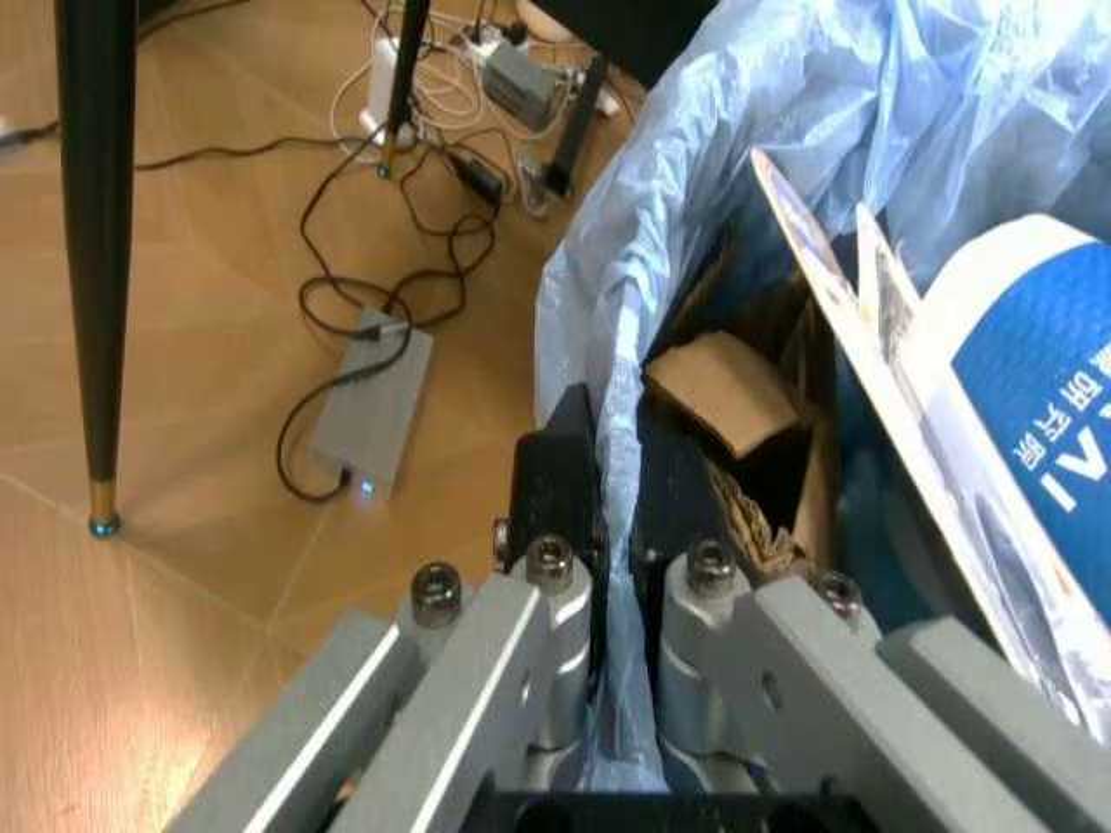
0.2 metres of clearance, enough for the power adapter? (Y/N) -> Y
